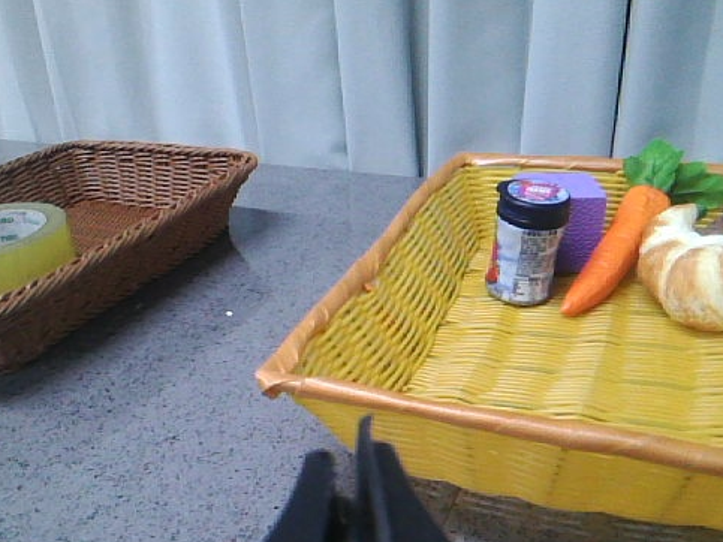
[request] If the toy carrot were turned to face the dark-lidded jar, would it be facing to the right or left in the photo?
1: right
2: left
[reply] 2
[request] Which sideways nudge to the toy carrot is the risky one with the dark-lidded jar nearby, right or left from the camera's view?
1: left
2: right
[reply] 1
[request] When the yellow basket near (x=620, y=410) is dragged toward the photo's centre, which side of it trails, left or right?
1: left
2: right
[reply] 2
